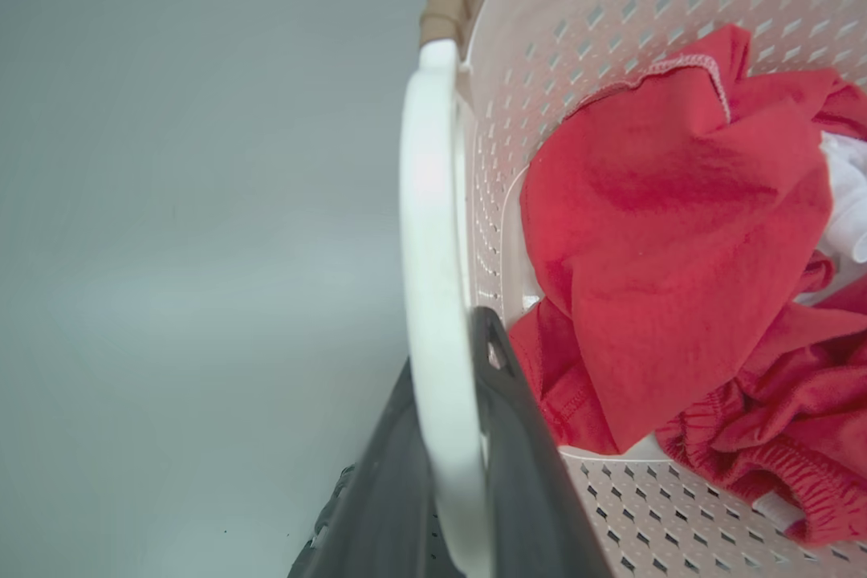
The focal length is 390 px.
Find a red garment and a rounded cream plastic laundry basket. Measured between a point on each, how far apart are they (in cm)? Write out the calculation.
Red garment: pixel (677, 197), depth: about 14.5 cm
Rounded cream plastic laundry basket: pixel (573, 54), depth: about 14.7 cm
Difference across the image: about 6.7 cm
Depth difference = 14.7 - 14.5 = 0.2 cm
Total distance = sqrt(difference across the image^2 + depth difference^2) = sqrt(6.7^2 + 0.2^2) = 6.7 cm
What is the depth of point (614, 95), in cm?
15.5
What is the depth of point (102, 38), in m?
0.302
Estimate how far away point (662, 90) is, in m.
0.140
